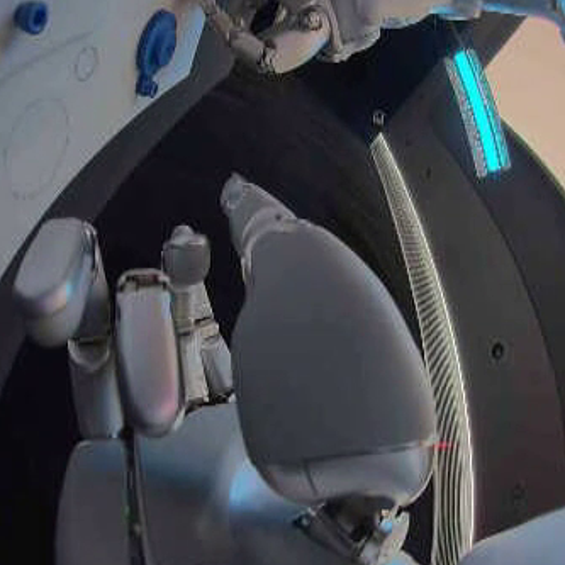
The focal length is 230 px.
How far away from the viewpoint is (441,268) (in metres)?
1.69

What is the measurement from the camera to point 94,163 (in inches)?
7.21

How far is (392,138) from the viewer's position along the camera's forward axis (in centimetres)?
250.7

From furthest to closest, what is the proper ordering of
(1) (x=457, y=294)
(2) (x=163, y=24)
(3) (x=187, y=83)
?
(1) (x=457, y=294)
(3) (x=187, y=83)
(2) (x=163, y=24)

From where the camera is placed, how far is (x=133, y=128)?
0.24 m

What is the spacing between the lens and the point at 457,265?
1537 mm

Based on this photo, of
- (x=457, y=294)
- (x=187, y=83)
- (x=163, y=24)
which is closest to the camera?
(x=163, y=24)

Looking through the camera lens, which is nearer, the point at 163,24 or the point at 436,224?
the point at 163,24

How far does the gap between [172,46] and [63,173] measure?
0.521 feet

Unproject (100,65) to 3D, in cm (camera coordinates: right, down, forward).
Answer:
(-14.1, -14.1, 11.1)

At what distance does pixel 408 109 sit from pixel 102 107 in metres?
3.23

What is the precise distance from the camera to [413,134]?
7.302 ft

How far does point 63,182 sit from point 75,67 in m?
0.09

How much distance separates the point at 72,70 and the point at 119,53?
5.9 cm

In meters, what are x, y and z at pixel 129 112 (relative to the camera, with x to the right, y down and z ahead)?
(-0.174, -0.159, 0.196)

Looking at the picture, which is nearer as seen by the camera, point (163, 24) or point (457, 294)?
point (163, 24)

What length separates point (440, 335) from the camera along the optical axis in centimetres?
155.0

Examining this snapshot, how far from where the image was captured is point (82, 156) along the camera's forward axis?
14.7 centimetres

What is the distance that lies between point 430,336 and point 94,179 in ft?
6.71

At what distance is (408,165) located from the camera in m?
2.25

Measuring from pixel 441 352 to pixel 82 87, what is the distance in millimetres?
2026

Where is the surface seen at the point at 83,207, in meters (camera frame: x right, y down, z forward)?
(-0.236, -0.071, 0.200)
